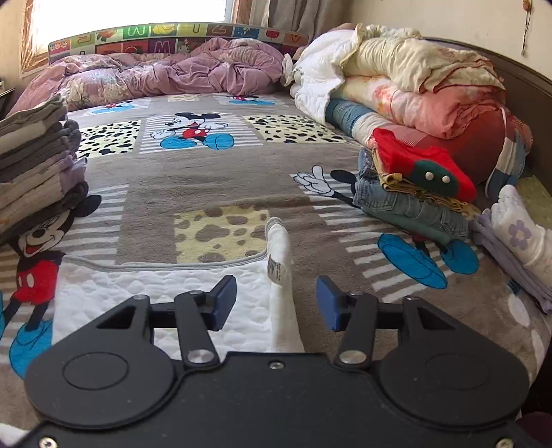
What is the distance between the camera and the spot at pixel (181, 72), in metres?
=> 1.071 metres
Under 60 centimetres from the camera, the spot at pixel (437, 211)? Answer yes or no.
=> Yes
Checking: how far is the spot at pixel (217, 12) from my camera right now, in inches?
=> 48.6 inches
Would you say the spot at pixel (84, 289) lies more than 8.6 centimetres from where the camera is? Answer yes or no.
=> Yes
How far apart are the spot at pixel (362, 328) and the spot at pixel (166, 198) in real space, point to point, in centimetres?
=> 37.4 centimetres
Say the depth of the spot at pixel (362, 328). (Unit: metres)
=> 0.071 metres
